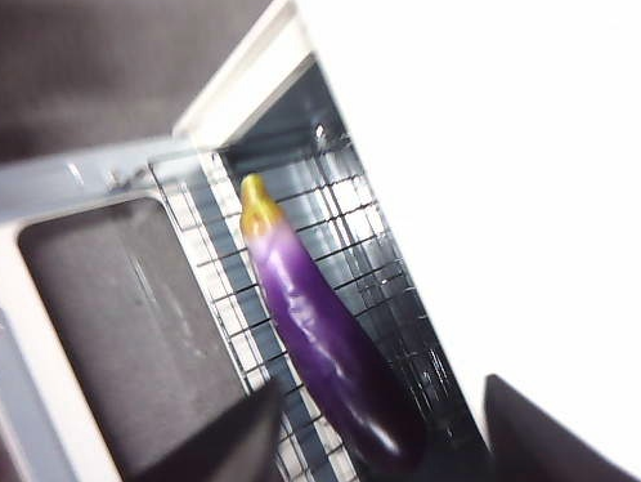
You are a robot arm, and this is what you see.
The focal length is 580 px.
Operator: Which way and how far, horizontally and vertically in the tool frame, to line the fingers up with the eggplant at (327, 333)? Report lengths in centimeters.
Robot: left 3.2 cm and down 9.2 cm
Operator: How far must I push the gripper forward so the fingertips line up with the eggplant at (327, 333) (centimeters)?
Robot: 19.3 cm
